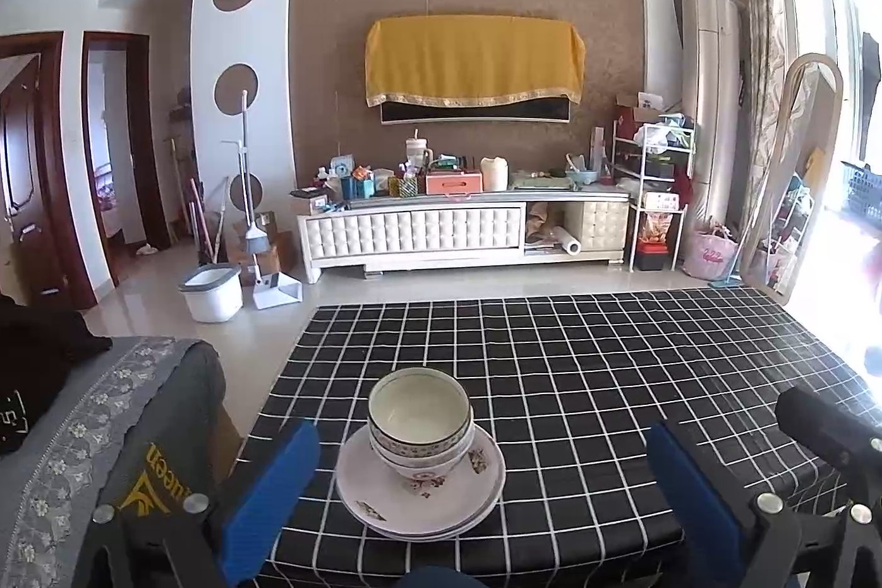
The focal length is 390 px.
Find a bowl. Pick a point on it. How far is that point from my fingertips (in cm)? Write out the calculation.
Where the fingertips would meet: at (480, 406), depth: about 13.1 cm
Bowl: at (419, 410), depth: about 35.9 cm
Ahead = object depth - fingertip depth = 35.9 - 13.1 = 22.8 cm
Right of the fingertips: about -5.8 cm
Down from the fingertips: about 6.7 cm
Distance = sqrt(ahead^2 + right^2 + down^2) = sqrt(22.8^2 + (-5.8)^2 + 6.7^2) = 24.5 cm
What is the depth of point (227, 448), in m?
0.74
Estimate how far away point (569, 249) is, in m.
2.00
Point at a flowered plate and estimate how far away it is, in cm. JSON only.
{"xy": [392, 504], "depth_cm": 35.9}
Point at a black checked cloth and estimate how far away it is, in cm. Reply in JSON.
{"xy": [567, 379], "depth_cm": 58.0}
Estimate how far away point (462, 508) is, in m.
0.36
